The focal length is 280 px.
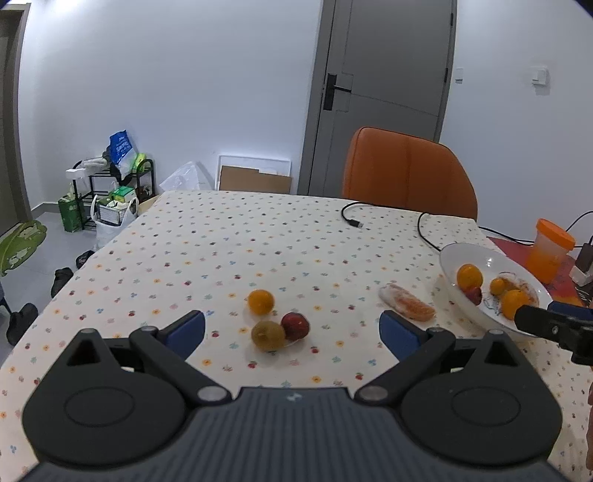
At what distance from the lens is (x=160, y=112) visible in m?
1.48

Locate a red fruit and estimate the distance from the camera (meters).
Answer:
(295,325), 0.229 meters

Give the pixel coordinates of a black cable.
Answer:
[354,223]

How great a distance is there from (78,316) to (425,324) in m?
0.36

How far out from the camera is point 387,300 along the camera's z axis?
0.958 feet

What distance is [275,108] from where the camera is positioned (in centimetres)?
151.8

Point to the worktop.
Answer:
(222, 237)

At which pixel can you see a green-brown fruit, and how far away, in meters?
[268,336], 0.214 meters

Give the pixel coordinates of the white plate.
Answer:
(467, 256)

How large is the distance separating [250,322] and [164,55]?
1.83 metres

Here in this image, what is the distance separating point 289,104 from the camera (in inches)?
59.38

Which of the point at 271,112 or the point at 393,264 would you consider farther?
the point at 271,112

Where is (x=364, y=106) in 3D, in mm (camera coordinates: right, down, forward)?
(421, -864, 1490)

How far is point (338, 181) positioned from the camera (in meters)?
1.74

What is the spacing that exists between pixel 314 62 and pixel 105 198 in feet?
4.93

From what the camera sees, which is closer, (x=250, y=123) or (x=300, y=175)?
(x=250, y=123)

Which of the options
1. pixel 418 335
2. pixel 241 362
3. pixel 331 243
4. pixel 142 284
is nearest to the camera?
pixel 418 335

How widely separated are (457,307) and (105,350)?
35.3cm

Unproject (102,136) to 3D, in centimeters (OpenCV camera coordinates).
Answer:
(-139.5, -80.5, 151.7)

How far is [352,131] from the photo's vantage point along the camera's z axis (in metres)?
1.57

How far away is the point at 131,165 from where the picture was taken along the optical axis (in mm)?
1491

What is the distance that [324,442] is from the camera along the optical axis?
0.143ft
